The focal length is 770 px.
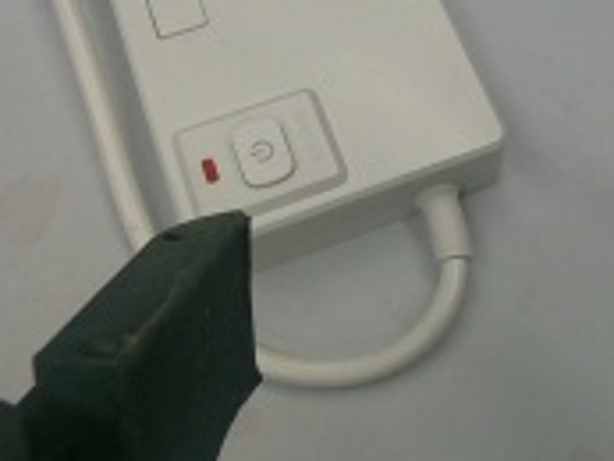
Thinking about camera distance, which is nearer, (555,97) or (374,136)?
(374,136)

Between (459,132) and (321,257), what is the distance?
0.051m

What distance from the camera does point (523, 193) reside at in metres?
0.212

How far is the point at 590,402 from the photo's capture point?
0.625 ft

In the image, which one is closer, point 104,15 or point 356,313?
point 356,313

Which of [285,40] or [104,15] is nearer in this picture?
[285,40]

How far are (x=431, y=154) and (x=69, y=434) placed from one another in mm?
137

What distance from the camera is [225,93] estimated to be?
0.206 m

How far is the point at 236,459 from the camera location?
0.197 metres

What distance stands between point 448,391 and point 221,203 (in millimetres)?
74

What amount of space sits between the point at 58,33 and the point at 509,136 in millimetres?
140

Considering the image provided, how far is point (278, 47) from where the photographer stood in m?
0.209

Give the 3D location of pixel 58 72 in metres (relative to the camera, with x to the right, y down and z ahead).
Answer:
(-0.072, -0.047, 0.243)

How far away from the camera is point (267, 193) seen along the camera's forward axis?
0.630 feet

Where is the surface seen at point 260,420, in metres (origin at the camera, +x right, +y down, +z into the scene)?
(-0.011, 0.048, 0.200)

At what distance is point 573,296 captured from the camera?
20.0cm

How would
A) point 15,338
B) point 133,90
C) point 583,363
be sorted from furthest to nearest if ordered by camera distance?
point 133,90
point 15,338
point 583,363

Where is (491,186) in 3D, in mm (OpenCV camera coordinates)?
(53, -13, 214)

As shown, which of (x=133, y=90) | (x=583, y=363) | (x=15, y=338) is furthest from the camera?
(x=133, y=90)

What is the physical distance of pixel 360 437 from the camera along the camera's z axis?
0.195 metres

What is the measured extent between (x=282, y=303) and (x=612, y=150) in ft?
0.340

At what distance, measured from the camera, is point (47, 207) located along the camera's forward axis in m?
0.228
